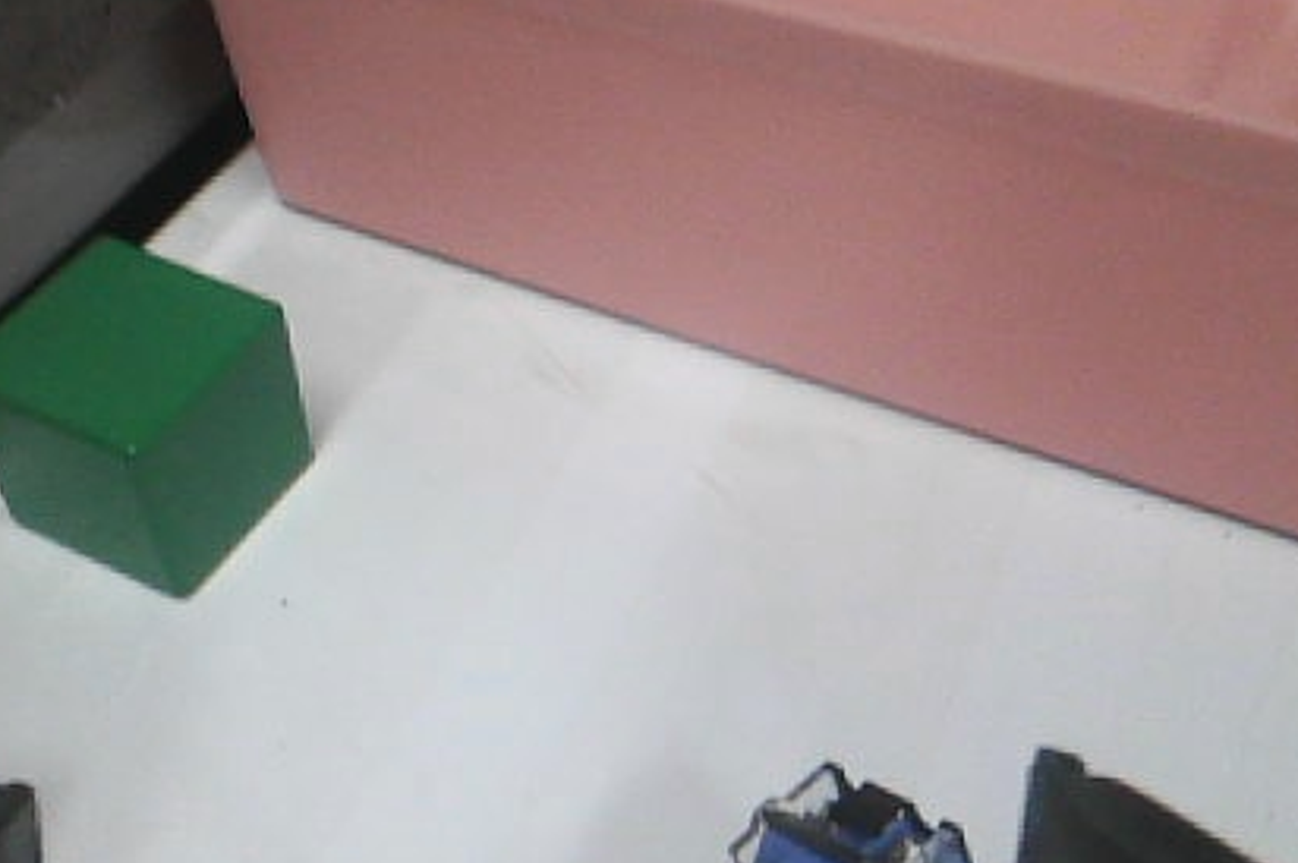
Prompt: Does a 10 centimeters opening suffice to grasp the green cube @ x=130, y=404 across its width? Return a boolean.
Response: true

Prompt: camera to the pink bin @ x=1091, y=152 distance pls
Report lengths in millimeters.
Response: 275

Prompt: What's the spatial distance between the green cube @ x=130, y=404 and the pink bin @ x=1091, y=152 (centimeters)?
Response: 18.2

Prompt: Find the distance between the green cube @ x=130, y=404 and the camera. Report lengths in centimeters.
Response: 29.7

